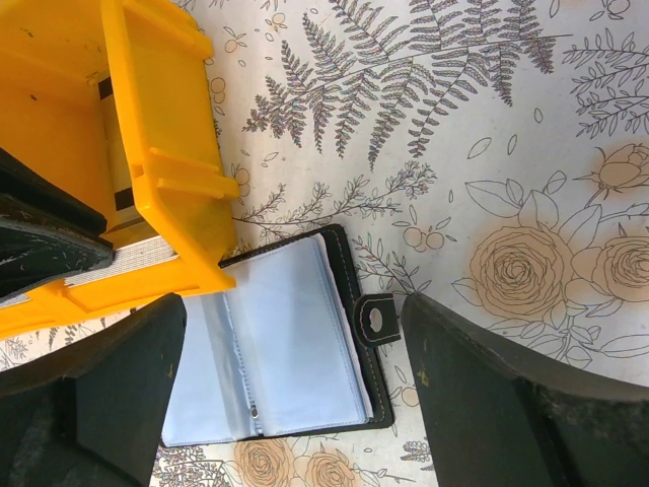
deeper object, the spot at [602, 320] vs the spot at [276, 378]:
The spot at [276, 378].
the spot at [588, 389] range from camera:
0.07 metres.
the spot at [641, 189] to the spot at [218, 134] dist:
0.21 metres.
